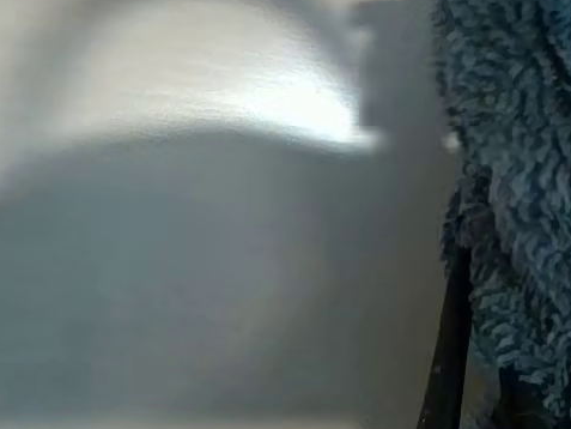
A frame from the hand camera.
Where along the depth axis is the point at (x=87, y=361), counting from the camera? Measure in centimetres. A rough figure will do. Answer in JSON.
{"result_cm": 16}
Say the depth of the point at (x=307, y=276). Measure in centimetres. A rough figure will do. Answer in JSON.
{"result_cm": 17}
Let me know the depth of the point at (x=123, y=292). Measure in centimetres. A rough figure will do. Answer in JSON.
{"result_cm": 17}
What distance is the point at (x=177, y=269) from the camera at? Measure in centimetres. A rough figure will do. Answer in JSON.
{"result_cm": 17}
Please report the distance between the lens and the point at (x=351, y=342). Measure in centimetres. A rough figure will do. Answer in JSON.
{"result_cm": 16}
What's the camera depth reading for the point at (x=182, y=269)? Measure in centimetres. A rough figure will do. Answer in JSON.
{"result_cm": 17}
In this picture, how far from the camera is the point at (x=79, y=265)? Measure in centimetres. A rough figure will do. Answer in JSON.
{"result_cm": 17}
